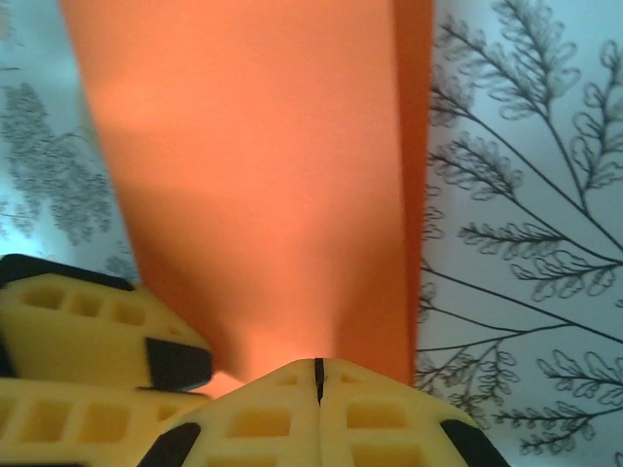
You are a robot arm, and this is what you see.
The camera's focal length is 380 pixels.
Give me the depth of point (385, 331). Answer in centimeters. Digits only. 8.9
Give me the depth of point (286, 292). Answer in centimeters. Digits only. 10.0
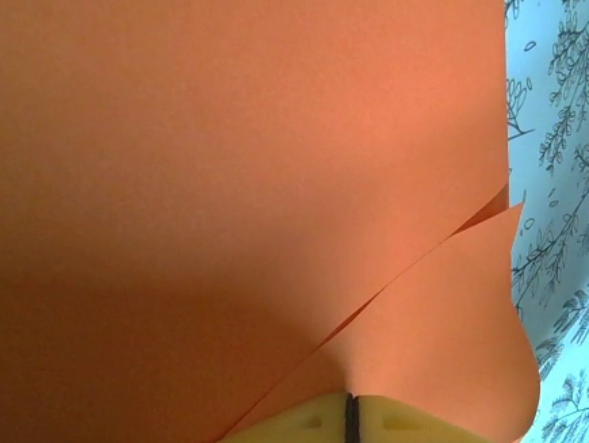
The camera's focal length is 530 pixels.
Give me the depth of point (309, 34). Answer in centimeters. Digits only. 6.7
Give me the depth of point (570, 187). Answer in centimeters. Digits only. 14.3
